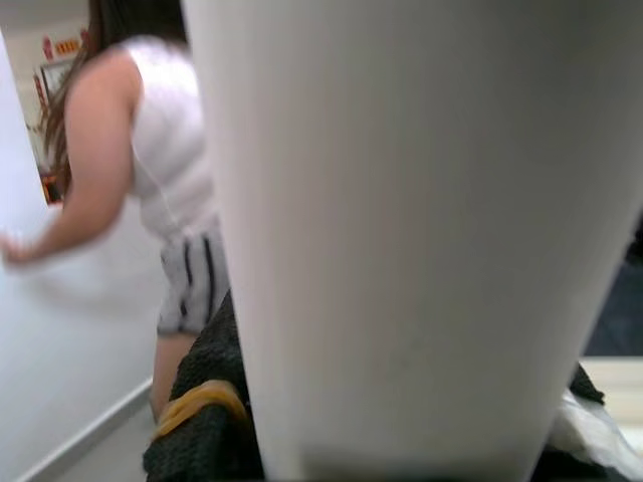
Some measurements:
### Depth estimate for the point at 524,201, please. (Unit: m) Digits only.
0.048

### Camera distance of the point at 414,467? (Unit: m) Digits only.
0.064

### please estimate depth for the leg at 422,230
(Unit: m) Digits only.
0.049

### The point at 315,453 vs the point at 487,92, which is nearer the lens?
point at 487,92

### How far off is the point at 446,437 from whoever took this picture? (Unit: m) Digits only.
0.062

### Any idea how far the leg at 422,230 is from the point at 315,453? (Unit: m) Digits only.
0.043

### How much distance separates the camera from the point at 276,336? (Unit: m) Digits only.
0.062

